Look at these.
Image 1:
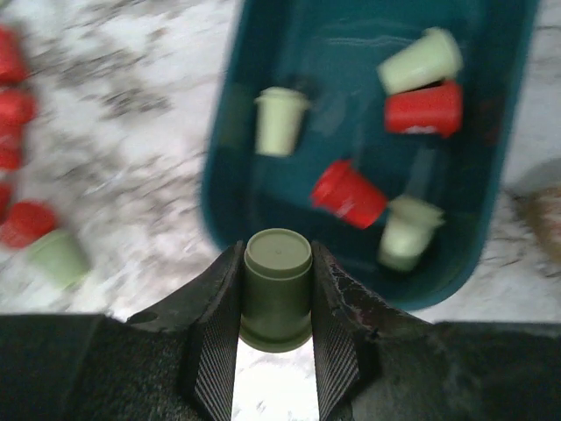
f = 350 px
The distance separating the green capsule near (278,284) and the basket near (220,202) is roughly 12.4 centimetres.
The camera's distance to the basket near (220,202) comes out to 22.6 centimetres.
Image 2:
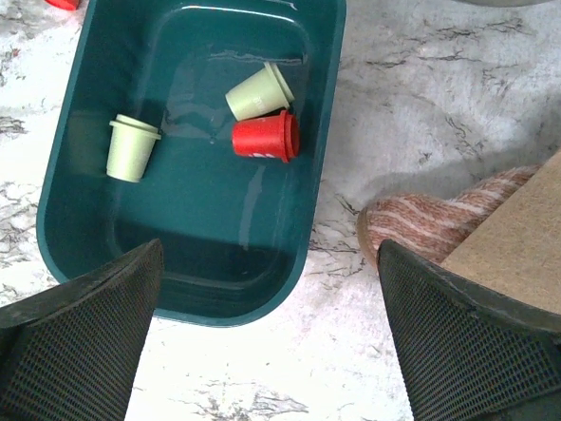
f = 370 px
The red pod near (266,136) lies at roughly 25.6 centimetres from the camera.
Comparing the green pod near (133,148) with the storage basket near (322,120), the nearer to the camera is the storage basket.
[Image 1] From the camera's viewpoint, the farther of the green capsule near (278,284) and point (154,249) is point (154,249).
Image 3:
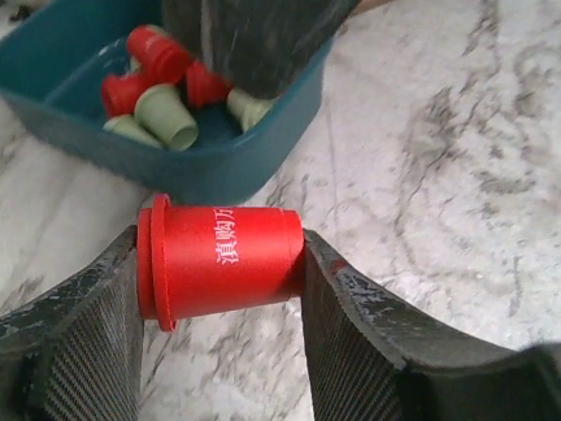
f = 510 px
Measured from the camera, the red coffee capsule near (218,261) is 12.8 centimetres away.
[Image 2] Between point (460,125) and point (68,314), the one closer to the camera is point (68,314).
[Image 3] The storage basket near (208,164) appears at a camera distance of 27.6 centimetres.
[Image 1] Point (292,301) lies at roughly 11.7 centimetres from the camera.
